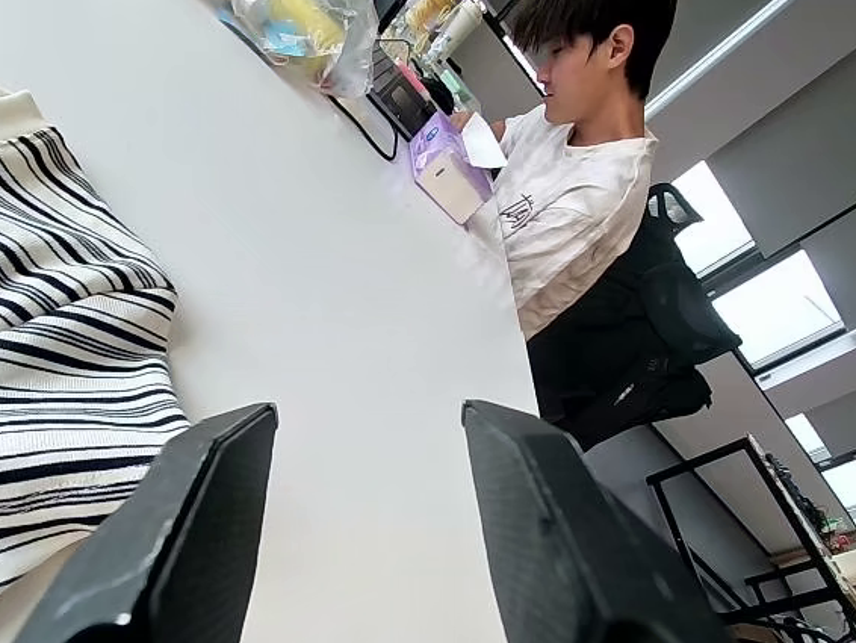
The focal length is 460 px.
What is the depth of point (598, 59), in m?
0.81
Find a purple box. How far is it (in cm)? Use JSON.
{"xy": [445, 147], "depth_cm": 61.2}
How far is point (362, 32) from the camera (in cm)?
53.2
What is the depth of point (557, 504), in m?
0.06
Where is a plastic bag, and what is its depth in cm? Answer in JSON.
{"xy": [294, 26], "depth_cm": 48.1}
